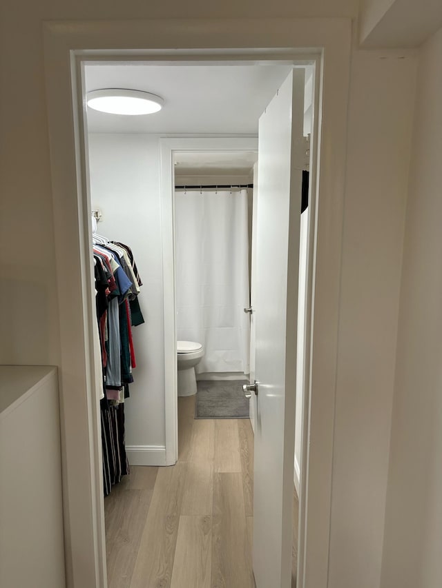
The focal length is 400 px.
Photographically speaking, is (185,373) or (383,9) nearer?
(383,9)

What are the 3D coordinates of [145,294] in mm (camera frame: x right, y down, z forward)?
(-477, 4, 2539)

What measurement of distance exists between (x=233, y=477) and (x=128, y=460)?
0.71m

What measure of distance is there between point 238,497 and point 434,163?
2145 millimetres

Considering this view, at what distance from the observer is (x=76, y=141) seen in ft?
3.51

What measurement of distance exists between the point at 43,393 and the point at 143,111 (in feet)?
4.62

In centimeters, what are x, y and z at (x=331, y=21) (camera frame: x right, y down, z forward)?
(27, -67, 99)

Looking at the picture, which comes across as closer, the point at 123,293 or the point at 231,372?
the point at 123,293

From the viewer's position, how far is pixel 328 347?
3.62 ft

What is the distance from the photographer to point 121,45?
1.01 meters

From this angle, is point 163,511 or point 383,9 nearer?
point 383,9

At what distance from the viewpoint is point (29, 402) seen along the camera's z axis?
1.00 meters

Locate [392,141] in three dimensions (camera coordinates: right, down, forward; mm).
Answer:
(443, -394, 1038)

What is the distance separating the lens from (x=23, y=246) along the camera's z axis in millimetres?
1102

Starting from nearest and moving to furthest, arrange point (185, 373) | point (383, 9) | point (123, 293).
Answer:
point (383, 9)
point (123, 293)
point (185, 373)

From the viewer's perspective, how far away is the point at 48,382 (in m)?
1.10

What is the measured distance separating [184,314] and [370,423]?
315cm

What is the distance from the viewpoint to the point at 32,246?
3.61 ft

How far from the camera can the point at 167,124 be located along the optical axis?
221 cm

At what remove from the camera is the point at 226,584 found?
5.86ft

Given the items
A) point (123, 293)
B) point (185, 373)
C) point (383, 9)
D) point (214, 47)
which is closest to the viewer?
point (383, 9)

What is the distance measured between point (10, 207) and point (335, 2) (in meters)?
0.98

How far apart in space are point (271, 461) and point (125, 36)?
1388 mm
